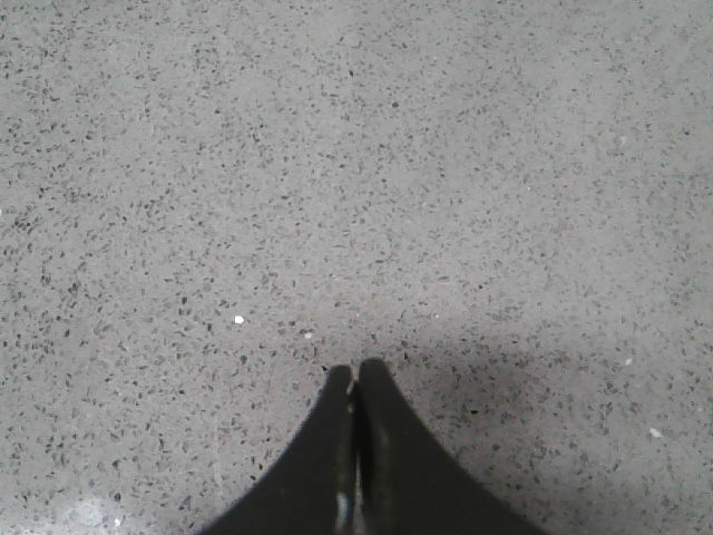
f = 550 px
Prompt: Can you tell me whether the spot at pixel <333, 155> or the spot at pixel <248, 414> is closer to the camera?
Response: The spot at pixel <248, 414>

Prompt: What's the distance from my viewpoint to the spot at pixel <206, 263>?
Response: 22.0 centimetres

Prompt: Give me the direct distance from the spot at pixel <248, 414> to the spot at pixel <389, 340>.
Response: 6.0 centimetres

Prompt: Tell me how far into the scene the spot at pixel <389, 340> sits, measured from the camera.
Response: 21.7 centimetres

